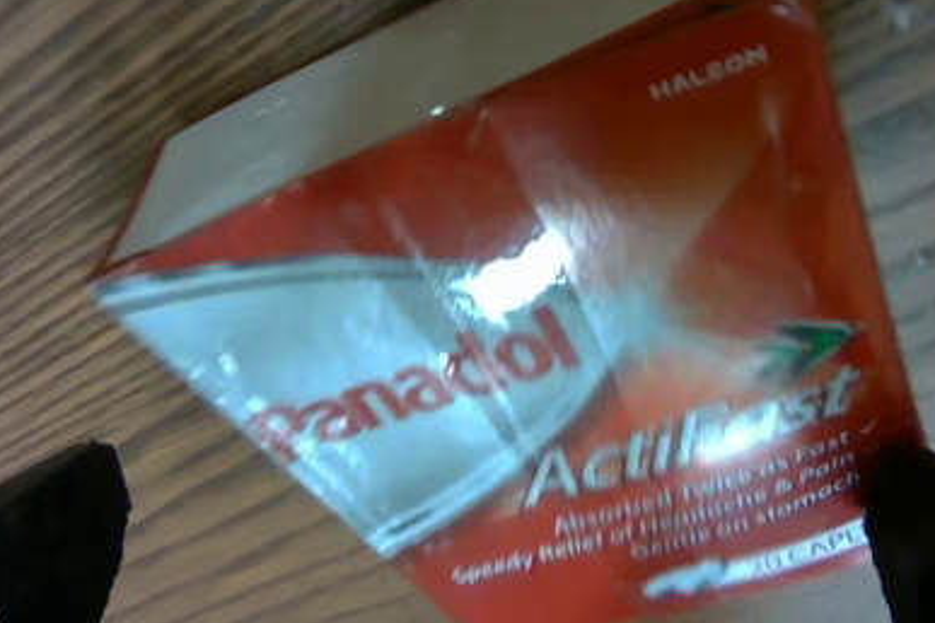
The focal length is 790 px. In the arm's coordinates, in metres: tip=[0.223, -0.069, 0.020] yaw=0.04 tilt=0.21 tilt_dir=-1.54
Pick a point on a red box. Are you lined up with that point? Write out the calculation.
Red box: at (518, 329)
Spot straight below the gripper: (484, 492)
Error right in the picture ≈ 0.004 m
Error up in the picture ≈ 0.028 m
Picture right, in the arm's axes = (cos(yaw), sin(yaw)) = (cos(0.04), sin(0.04)) = (0.999, 0.040)
Picture up, in the arm's axes = (-sin(yaw), cos(yaw)) = (-0.040, 0.999)
Move = error right × picture right + error up × picture up = 0.004 × (0.999, 0.040) + 0.028 × (-0.040, 0.999) = (0.003, 0.028) m
New position = tip + move = (0.223, -0.069) + (0.003, 0.028) = (0.226, -0.041) m
Length of the move = √(0.003² + 0.028²) = 0.028 m
Lined up (within 0.02 m)? 0.028 ≥ 0.02, so no
